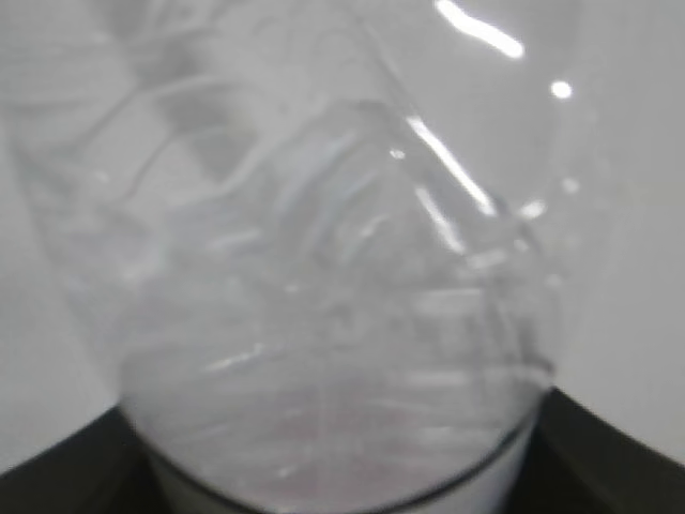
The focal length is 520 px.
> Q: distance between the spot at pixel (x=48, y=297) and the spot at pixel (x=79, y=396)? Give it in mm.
Around 45 mm.
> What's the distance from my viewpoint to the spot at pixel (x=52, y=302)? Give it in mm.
Its depth is about 233 mm.
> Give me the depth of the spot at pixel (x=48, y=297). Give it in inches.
It's roughly 9.2 in from the lens.
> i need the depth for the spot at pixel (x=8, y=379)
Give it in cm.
I'd estimate 20.3 cm.
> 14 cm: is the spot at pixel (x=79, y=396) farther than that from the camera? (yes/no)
yes
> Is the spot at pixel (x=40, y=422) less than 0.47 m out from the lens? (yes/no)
yes
